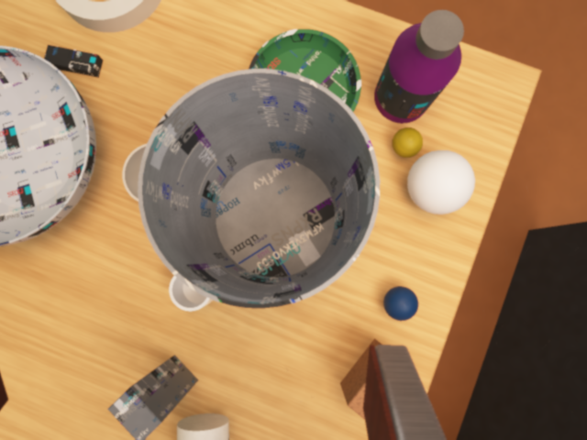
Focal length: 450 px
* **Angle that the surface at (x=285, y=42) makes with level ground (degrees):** 63 deg
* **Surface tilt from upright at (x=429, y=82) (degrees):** 29 deg
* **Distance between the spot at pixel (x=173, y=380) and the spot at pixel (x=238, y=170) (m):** 0.194 m
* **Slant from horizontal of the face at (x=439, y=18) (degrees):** 0 deg
